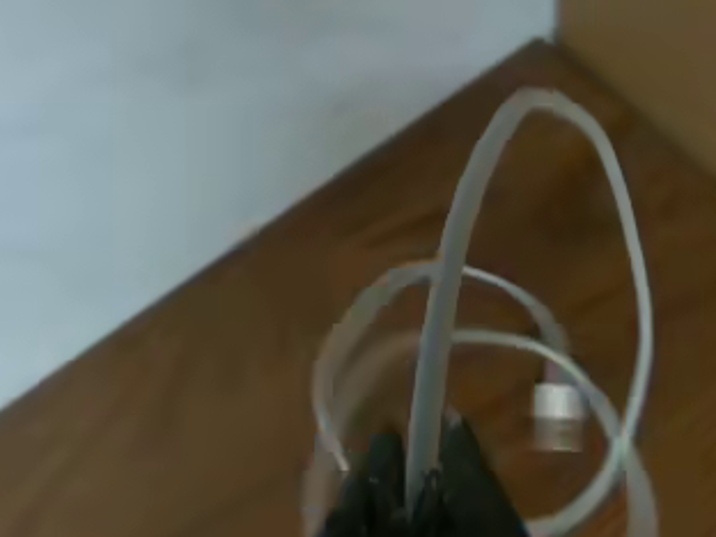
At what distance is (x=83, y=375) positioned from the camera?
360 millimetres

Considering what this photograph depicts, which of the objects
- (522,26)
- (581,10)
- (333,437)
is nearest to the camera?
(333,437)

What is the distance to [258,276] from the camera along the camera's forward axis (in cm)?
36.5

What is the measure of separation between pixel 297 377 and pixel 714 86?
22.1 cm

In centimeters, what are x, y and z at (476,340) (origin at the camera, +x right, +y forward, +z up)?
(5.3, 33.0, -3.1)

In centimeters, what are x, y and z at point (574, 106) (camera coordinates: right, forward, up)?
(11.0, 36.8, 8.2)

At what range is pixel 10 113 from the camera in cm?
25.0

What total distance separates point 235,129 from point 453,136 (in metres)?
0.119

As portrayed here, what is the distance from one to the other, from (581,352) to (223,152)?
0.177m

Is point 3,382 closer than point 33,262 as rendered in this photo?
No

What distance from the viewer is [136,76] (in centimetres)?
26.7

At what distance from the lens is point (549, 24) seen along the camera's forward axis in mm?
379

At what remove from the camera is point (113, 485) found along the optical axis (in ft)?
1.102

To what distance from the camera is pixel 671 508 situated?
0.288 metres

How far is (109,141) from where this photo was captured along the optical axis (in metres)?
0.281

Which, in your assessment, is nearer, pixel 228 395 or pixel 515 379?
pixel 515 379

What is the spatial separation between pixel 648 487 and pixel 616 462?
0.049 feet

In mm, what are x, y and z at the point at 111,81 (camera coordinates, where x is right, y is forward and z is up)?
(-86, 263, 66)

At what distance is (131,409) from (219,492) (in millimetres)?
58

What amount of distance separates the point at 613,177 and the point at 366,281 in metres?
0.129

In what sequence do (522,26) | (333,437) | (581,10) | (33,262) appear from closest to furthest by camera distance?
(33,262), (333,437), (581,10), (522,26)

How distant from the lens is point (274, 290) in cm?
36.1
